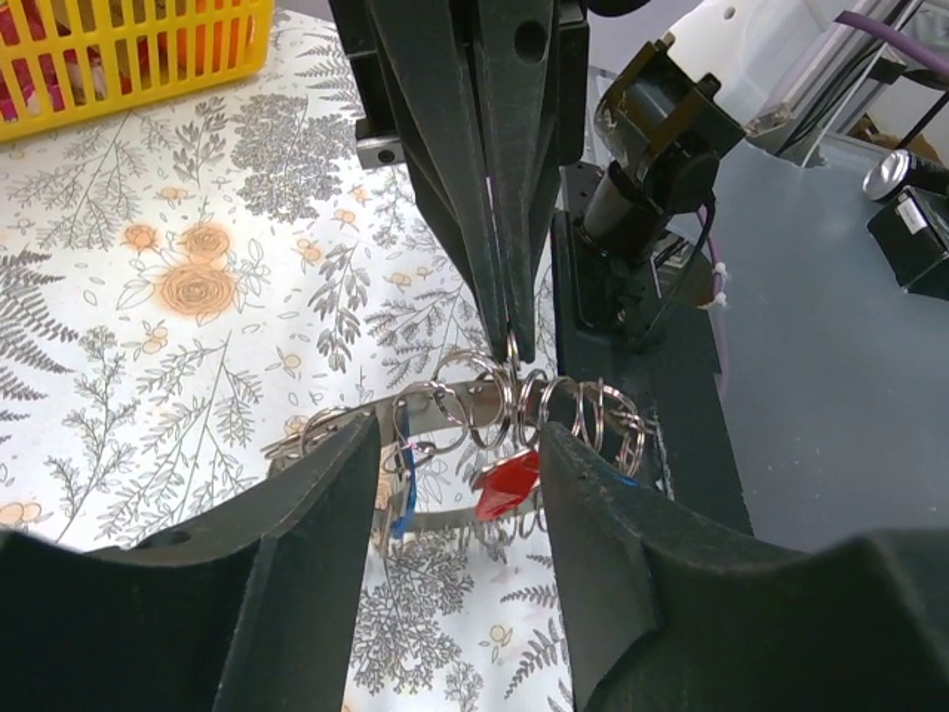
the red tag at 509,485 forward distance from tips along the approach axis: 0.8 cm
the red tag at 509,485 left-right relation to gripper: right
